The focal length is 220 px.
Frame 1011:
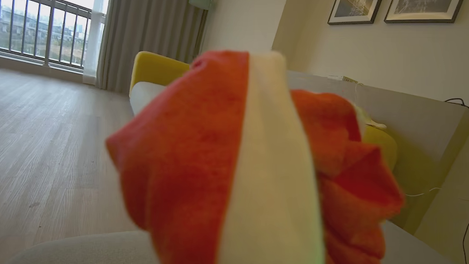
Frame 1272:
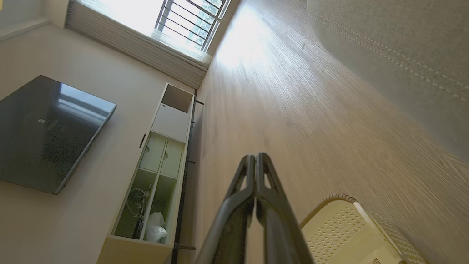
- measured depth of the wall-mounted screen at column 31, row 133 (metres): 1.71
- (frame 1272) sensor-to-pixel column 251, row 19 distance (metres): 2.14
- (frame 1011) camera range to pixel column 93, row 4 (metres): 2.80
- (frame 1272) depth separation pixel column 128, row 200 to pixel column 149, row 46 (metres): 1.70
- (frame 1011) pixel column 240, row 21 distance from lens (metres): 2.47
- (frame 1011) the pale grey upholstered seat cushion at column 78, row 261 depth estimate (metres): 0.37
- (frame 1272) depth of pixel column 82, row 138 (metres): 1.89
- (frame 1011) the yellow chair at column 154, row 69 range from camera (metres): 2.50
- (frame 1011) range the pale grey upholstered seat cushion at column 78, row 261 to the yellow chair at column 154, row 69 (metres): 2.38
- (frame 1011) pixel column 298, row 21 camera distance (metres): 1.96
